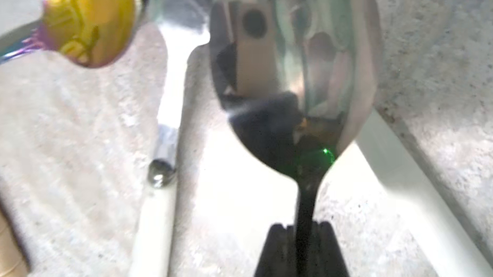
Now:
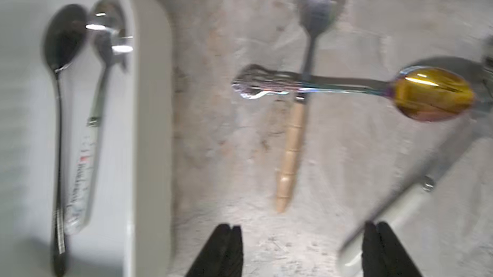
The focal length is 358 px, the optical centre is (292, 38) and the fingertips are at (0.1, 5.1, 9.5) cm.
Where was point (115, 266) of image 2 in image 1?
out of view
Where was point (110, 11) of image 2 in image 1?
out of view
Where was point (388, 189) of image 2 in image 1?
[140, 190]
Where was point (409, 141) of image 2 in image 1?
[130, 101]
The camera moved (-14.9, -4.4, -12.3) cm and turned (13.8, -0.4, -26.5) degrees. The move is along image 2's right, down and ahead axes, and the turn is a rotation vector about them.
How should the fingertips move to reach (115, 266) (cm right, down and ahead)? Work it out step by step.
In image 1: out of view, so can't triangulate
Depth ~ 28.3 cm
Right of the camera ~ -14.0 cm
Down from the camera ~ 16.9 cm
From the fingertips = (right, down, depth) - fingertips = (-14.0, 16.9, 28.3) - (0.1, 5.1, 9.5) = (-14.1, 11.8, 18.8) cm
Between the fingers? no
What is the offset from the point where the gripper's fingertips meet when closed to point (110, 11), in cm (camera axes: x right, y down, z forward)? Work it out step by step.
In image 1: out of view, so can't triangulate
Depth ~ 27.8 cm
Right of the camera ~ -14.1 cm
Down from the camera ~ -1.9 cm
From the fingertips = (right, down, depth) - fingertips = (-14.1, -1.9, 27.8) - (0.1, 5.1, 9.5) = (-14.2, -7.0, 18.3) cm
Between the fingers? no
